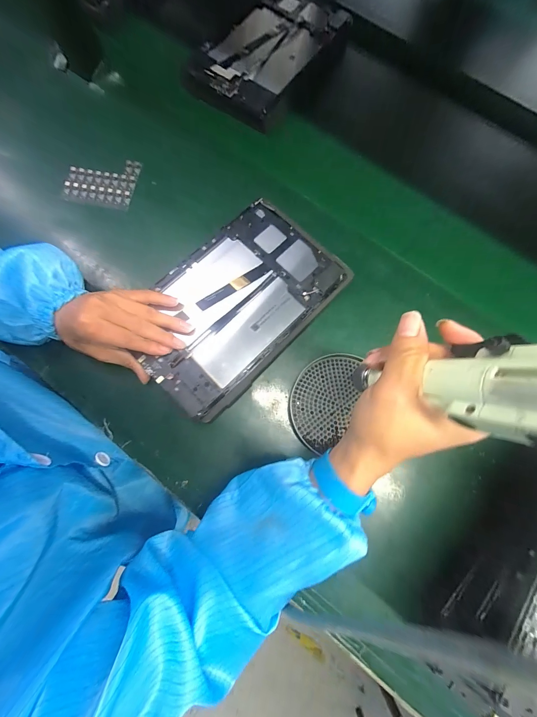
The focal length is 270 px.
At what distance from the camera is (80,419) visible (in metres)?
0.304

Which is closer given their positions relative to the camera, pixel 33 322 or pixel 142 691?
pixel 142 691

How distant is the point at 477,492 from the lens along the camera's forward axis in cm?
29.6

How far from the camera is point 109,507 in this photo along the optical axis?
1.035 feet

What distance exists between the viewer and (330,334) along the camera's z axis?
0.338m

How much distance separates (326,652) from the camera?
0.828 m

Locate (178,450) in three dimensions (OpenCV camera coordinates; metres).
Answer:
(-0.100, 0.103, 0.305)

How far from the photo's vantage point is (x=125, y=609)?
8.34 inches

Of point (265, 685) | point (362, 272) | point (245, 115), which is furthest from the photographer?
point (265, 685)

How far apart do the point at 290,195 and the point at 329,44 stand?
0.921 feet

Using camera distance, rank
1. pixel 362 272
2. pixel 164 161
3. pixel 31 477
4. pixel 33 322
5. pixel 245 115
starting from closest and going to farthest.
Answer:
pixel 31 477, pixel 33 322, pixel 362 272, pixel 245 115, pixel 164 161

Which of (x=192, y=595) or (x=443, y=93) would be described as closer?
(x=192, y=595)

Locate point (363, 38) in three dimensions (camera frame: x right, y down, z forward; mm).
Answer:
(160, -537, 462)

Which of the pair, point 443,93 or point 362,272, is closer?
point 362,272

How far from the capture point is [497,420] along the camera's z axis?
122mm

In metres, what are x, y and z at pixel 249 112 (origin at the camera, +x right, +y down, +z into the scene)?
(-0.028, -0.358, 0.400)

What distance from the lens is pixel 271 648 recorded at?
838 millimetres

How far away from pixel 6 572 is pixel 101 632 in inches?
3.04

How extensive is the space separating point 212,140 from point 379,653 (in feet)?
2.292

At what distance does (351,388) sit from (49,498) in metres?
0.298

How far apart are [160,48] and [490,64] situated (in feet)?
1.962

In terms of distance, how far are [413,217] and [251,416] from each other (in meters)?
0.365

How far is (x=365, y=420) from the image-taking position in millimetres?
184
